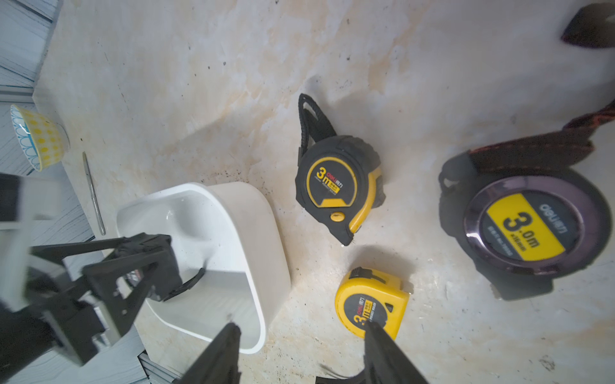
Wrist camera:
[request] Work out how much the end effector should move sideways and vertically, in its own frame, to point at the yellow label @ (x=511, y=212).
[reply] right by 10.3 centimetres / up by 3.6 centimetres
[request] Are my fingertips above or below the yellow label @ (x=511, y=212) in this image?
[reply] below
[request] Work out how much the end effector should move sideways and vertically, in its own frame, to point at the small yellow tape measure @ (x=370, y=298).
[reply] right by 5.3 centimetres / down by 5.3 centimetres
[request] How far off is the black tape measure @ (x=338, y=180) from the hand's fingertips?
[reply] 8.8 centimetres
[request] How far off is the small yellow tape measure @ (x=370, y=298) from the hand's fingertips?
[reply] 9.7 centimetres
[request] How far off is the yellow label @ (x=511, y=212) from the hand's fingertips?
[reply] 11.4 centimetres
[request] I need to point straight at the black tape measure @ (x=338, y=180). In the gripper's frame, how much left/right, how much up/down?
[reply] right by 2.3 centimetres / up by 3.4 centimetres
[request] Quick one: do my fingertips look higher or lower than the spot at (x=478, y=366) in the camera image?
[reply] higher
